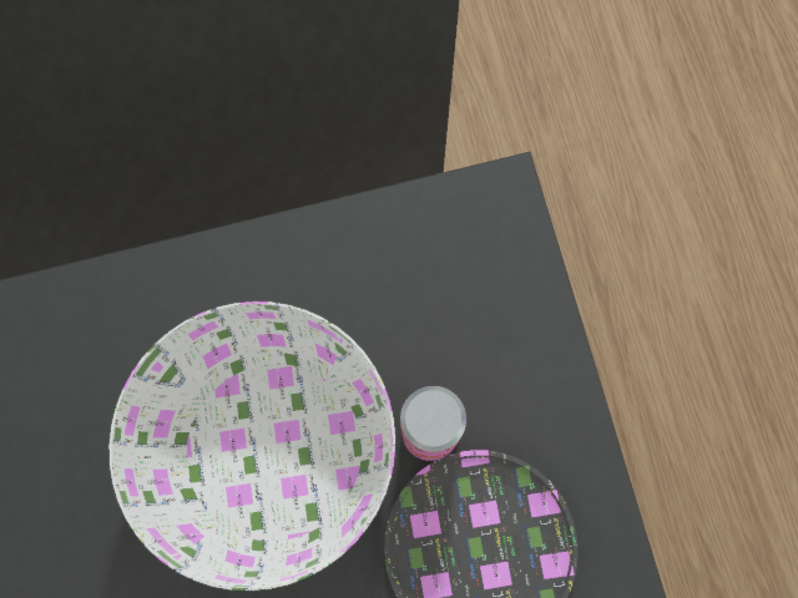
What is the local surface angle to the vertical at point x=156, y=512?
~13°
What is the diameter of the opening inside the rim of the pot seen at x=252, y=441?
~22.8 cm
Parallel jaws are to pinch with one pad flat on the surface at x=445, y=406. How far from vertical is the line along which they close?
~0°
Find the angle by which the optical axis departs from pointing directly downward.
~13°
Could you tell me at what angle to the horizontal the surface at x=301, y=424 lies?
~0°
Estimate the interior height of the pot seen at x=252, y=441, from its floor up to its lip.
~12.2 cm
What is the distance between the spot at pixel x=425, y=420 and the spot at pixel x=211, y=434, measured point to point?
~23.9 cm
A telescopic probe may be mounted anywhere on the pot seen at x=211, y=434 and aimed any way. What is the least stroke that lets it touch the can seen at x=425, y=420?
~0.5 cm
